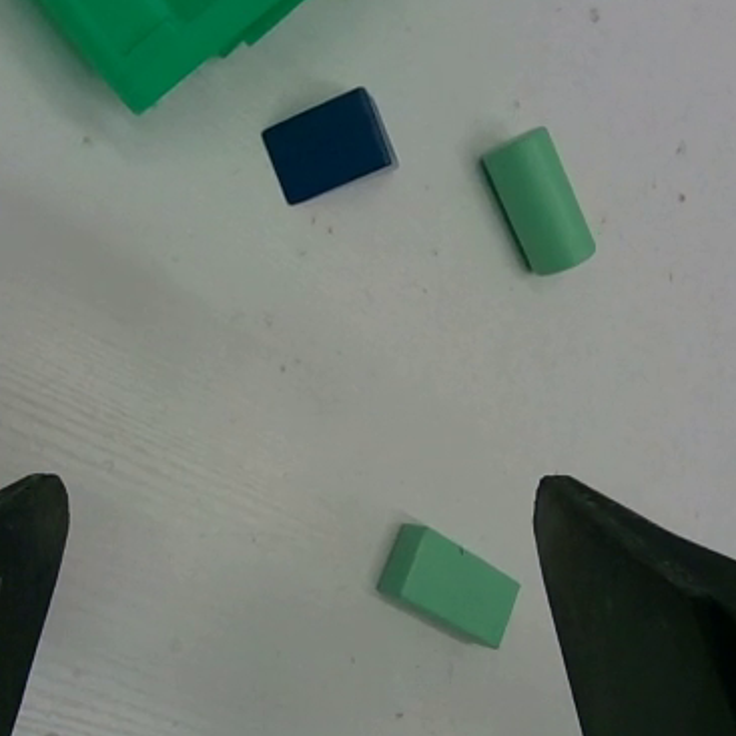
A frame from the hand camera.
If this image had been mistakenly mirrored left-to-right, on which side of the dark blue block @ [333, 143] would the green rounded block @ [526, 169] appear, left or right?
left
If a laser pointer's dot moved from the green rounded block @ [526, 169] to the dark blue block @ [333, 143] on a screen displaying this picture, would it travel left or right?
left
